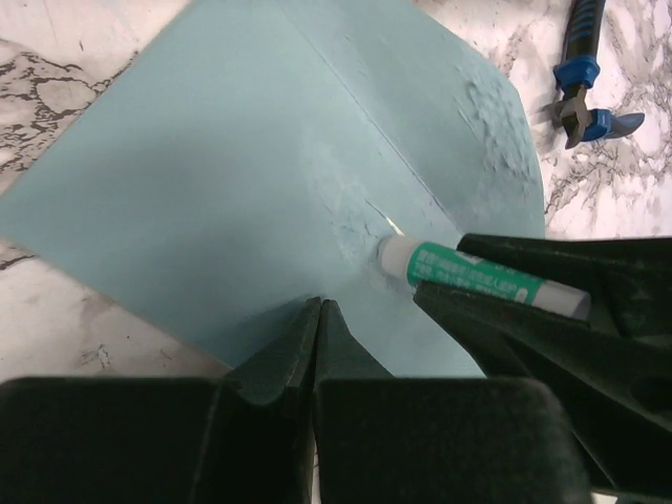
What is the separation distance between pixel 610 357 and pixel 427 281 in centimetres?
6.4

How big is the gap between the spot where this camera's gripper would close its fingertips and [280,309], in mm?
14

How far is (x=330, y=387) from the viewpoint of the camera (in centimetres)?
3.3

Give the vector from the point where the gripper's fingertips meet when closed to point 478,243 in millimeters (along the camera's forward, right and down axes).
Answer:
(1, 57, -24)

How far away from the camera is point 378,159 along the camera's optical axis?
173mm

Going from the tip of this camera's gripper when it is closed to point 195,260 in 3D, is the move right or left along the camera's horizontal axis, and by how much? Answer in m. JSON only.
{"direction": "left", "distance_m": 0.038}

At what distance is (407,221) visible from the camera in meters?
0.18

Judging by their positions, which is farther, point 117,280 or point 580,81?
point 580,81

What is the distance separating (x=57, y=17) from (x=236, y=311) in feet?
0.31

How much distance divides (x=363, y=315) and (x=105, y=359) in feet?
0.31

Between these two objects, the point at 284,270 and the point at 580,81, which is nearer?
the point at 284,270

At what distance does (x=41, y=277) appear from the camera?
103mm

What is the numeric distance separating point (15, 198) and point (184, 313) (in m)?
0.05

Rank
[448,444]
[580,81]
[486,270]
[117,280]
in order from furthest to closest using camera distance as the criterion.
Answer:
1. [580,81]
2. [486,270]
3. [117,280]
4. [448,444]

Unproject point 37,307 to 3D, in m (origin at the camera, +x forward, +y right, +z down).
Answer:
(0.103, -0.077, 0.013)

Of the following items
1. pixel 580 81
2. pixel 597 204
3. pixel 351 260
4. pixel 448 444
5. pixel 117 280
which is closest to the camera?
pixel 448 444

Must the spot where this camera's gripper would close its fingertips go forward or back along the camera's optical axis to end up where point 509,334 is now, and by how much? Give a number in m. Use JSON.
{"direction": "back", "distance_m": 0.026}

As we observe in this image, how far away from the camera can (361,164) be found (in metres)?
0.17

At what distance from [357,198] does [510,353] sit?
0.264ft

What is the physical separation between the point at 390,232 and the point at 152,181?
9.7cm

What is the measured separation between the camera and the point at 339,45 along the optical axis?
160 mm

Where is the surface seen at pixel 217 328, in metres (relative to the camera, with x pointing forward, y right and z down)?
(0.132, -0.039, 0.023)

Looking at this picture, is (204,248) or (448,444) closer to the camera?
(448,444)

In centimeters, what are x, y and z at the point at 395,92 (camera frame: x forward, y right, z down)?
(17.5, 2.4, -7.0)

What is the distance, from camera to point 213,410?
0.119 feet

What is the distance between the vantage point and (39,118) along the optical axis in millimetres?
103

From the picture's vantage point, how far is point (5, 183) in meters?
0.10
